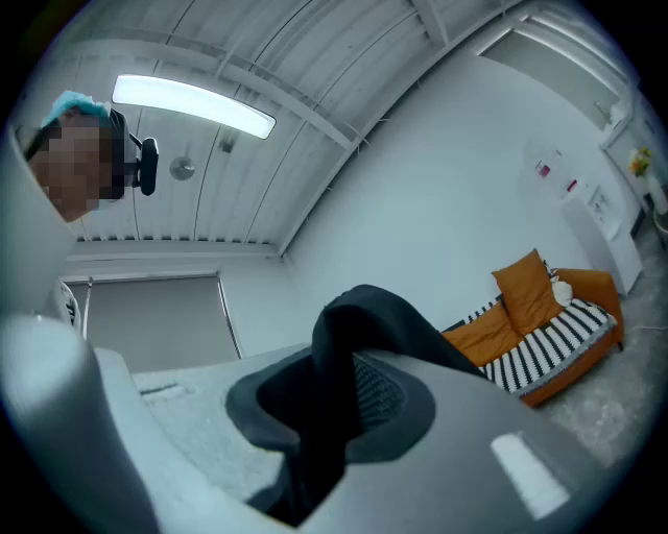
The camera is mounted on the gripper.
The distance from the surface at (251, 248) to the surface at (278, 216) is 0.7 m.
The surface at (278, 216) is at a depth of 2.3 m.
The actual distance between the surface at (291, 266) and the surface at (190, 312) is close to 1.7 m.
